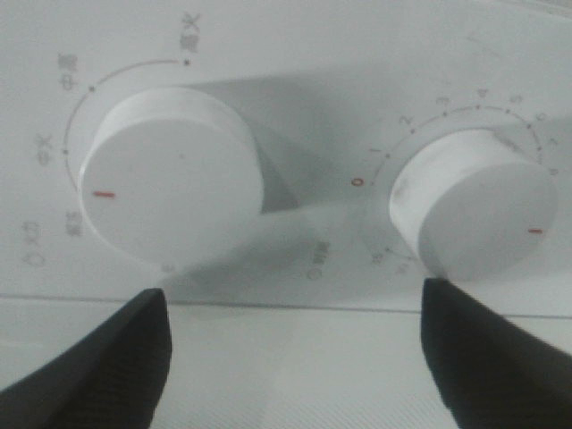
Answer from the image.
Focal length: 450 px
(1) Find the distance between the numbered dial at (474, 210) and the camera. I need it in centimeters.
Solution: About 10.9 cm
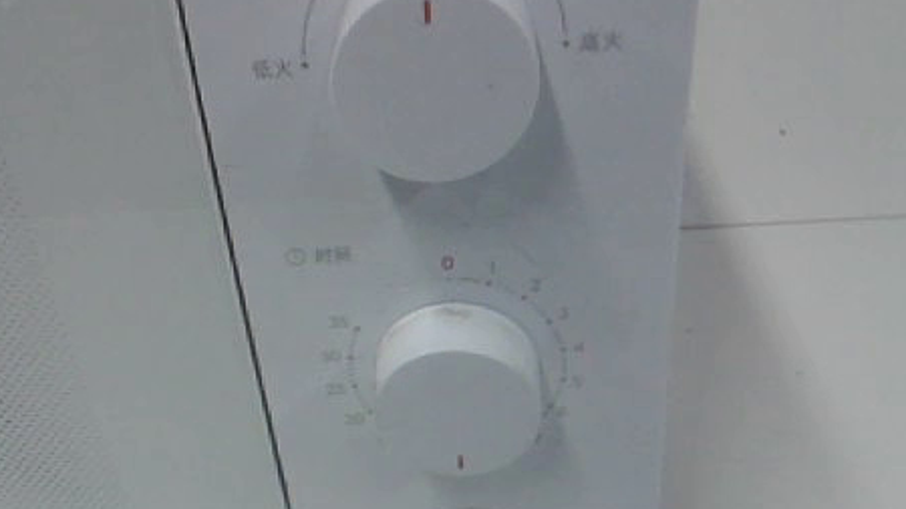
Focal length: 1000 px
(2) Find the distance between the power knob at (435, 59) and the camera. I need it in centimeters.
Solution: About 17.0 cm
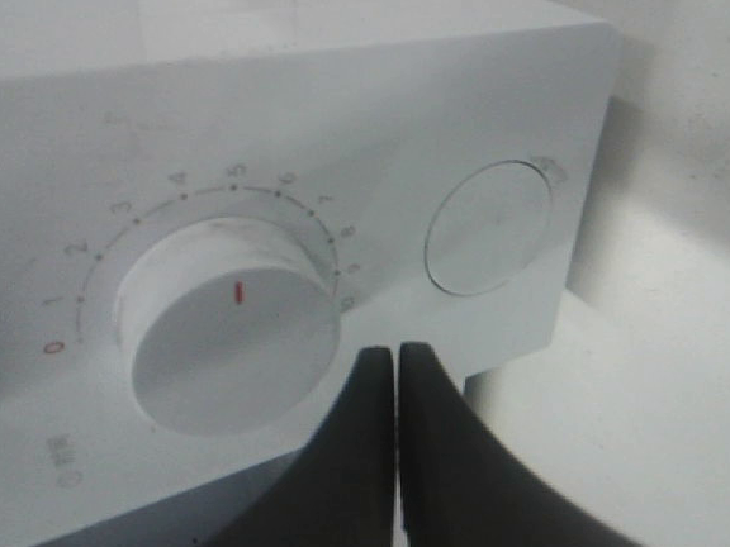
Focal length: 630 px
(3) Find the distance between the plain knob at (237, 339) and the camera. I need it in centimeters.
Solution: About 10.4 cm
